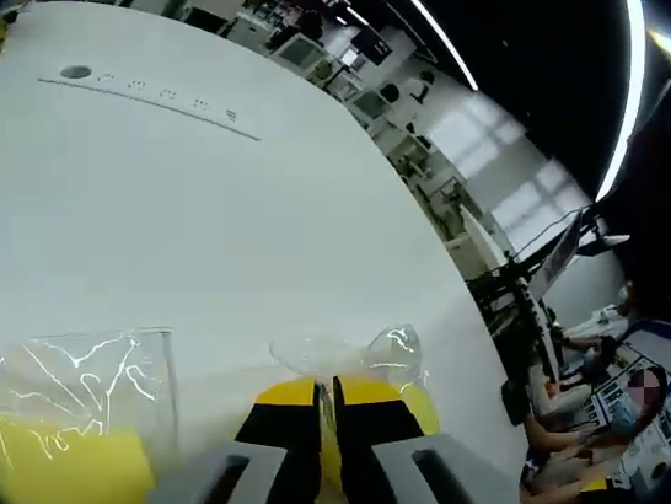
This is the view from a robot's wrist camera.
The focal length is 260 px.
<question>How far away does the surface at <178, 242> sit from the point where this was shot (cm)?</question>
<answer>13.4</answer>
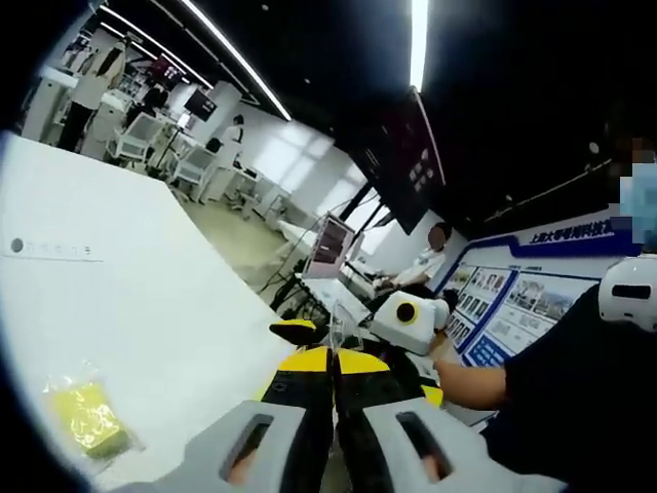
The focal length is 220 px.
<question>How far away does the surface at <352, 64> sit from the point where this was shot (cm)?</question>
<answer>205.5</answer>
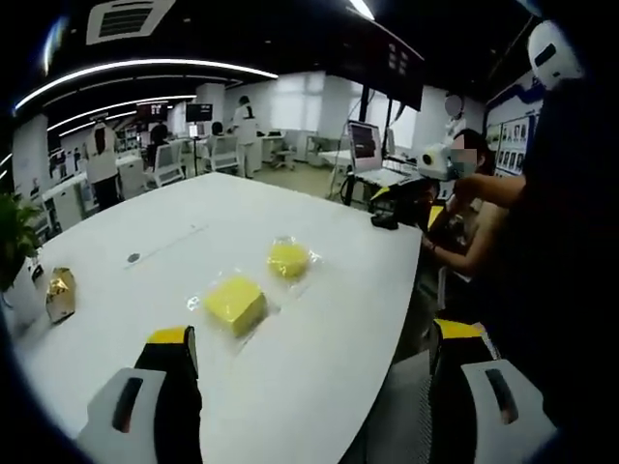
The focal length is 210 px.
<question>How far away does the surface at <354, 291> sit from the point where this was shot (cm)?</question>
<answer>39.1</answer>
